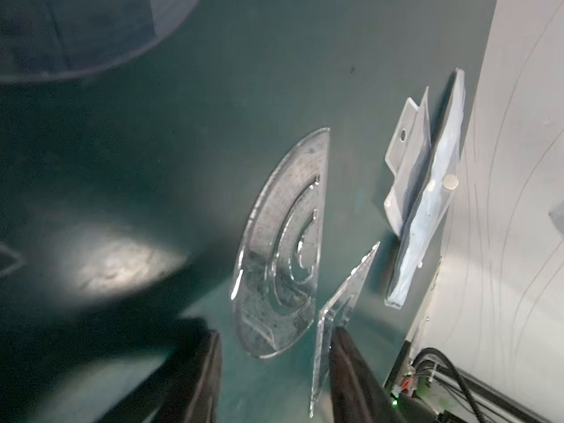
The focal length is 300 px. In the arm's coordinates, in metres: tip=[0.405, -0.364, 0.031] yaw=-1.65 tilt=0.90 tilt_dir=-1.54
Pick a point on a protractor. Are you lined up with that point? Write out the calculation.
Protractor: pixel (282, 254)
Going straight down, the gripper lands at: (237, 323)
Error right in the picture ≈ 0.025 m
Error up in the picture ≈ 0.013 m
Picture right, in the arm's axes = (cos(yaw), sin(yaw)) = (cos(-1.65), sin(-1.65)) = (-0.079, -0.997)
Picture up, in the arm's axes = (-sin(yaw), cos(yaw)) = (0.997, -0.079)
Move = error right · picture right + error up · picture up = 0.025 · (-0.079, -0.997) + 0.013 · (0.997, -0.079) = (0.011, -0.026) m
New position = tip + move = (0.405, -0.364) + (0.011, -0.026) = (0.416, -0.390) m
Distance to move = √(0.011² + (-0.026)²) = 0.028 m
Lined up (within 0.02 m)? 0.028 ≥ 0.02, so no
